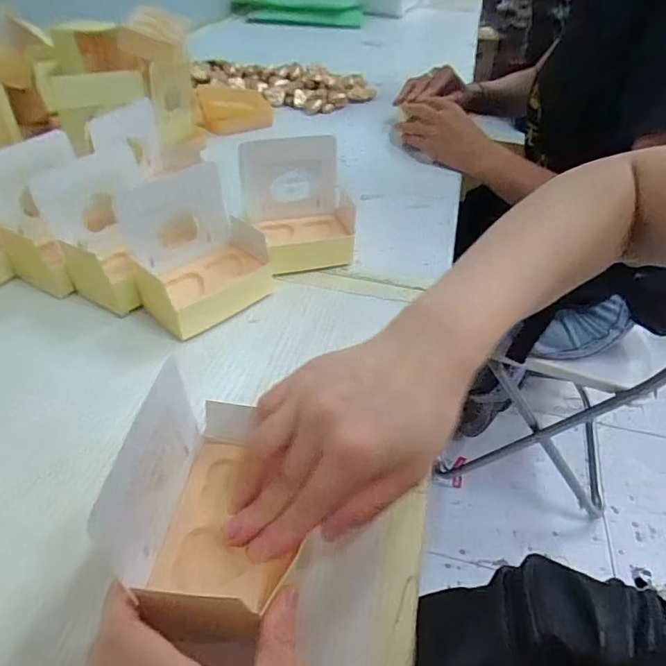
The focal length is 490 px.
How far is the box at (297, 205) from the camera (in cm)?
47.0
